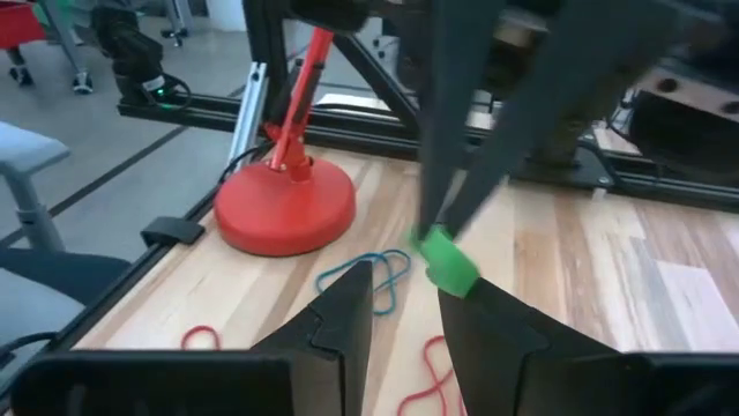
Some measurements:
Could you tell me how far apart the spot at pixel 471,179 and the spot at pixel 112,49 really are?

22.7in

Could you tell me how far apart the spot at pixel 147,75 and the spot at pixel 550,43 really are?

23.7in

Could you tell me how far apart the spot at pixel 471,46 and the spot at pixel 334,22 really are?

3.1in

What's the depth of the spot at pixel 147,75 in this frame?

21.5in

Where along the depth axis is the spot at pixel 334,22, counting from the camera?

6.2in

Which sits further from the lens, the spot at pixel 471,179 or the spot at pixel 507,188?

The spot at pixel 507,188

How far does the camera sit from the spot at pixel 550,43?

3.9in

